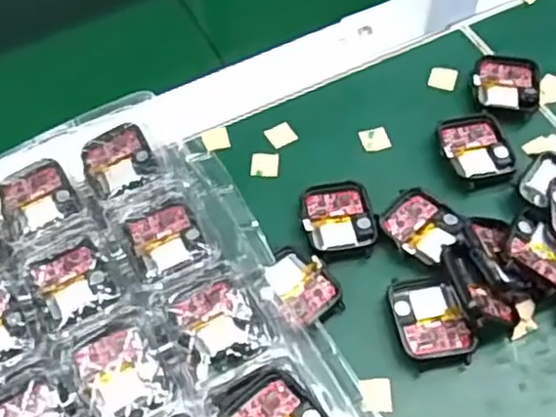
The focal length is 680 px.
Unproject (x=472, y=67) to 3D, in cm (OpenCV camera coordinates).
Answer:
(11.9, -8.6, 42.9)

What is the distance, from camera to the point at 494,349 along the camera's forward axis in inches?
13.45

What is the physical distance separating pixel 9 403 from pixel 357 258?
18.6cm

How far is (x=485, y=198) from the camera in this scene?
37.8 centimetres

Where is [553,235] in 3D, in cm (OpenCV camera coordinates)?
(13.9, 1.4, 35.8)

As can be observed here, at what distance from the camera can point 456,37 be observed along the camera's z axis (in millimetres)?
451

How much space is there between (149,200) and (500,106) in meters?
0.213

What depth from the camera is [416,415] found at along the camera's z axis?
12.80 inches

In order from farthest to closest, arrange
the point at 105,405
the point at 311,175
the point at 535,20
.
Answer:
the point at 535,20
the point at 311,175
the point at 105,405

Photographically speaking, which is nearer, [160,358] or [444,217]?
[160,358]

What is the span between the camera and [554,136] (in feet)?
1.323

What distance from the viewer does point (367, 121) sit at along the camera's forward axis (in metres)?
0.420

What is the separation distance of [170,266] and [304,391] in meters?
0.094

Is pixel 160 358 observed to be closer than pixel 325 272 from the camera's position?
Yes

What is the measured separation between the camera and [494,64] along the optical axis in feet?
1.394

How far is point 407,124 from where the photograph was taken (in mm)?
415

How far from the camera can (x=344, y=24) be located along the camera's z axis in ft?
1.494

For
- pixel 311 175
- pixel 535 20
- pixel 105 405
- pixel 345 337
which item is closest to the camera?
pixel 105 405

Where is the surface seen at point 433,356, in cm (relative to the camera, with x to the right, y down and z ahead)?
(7.4, 7.1, 33.4)

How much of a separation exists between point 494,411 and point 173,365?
0.496 ft

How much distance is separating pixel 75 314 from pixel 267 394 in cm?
10.1

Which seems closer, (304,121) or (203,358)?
(203,358)

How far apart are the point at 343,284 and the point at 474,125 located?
0.127 meters
